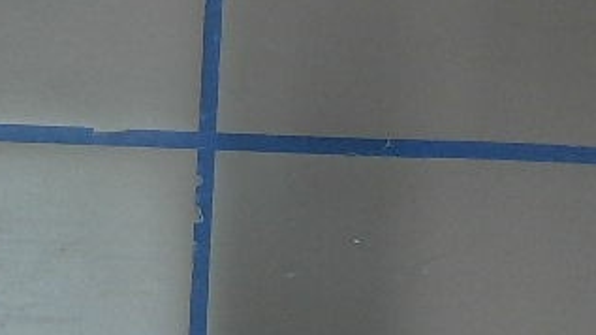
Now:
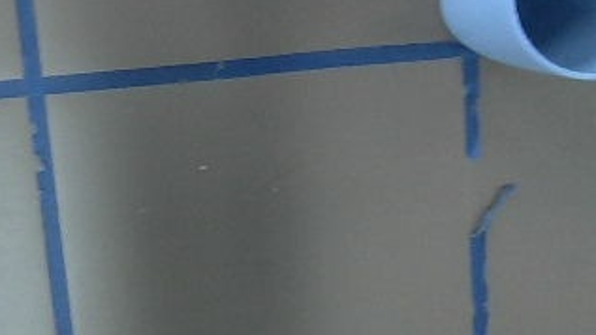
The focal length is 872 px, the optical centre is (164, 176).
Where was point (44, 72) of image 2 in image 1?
[218, 128]
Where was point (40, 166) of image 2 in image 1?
[199, 218]
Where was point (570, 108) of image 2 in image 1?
out of view
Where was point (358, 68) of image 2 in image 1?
[522, 165]
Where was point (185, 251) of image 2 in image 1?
[327, 321]
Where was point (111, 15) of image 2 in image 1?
[289, 84]
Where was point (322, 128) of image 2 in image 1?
[479, 219]
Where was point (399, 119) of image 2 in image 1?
[558, 220]
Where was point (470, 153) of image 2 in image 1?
out of view
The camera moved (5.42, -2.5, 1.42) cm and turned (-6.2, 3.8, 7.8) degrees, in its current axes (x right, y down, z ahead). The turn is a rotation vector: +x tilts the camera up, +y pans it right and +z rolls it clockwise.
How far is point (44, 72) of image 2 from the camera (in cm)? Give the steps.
Same point in image 1: (218, 128)
Lens distortion: small
Without the rotation = (218, 128) rotated by (6.2, -3.8, -7.8) degrees = (147, 30)
Disparity in x = 147 - 44 = 103 px
Pixels from centre = 147 - 164 = -17 px
Depth = (focal length * move right - pixels from centre * move ahead) / disparity = (872 * 5.42 - (-17) * 1.42) / 103 = (4726.24 - (-24.14)) / 103 = 4750.38 / 103 = 46.1 cm
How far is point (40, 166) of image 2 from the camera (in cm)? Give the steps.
Same point in image 1: (199, 218)
Lens distortion: small
Without the rotation = (199, 218) rotated by (6.2, -3.8, -7.8) degrees = (140, 123)
Disparity in x = 140 - 40 = 100 px
Pixels from centre = 140 - 164 = -24 px
Depth = (focal length * move right - pixels from centre * move ahead) / disparity = (872 * 5.42 - (-24) * 1.42) / 100 = (4726.24 - (-34.08)) / 100 = 4760.32 / 100 = 47.6 cm
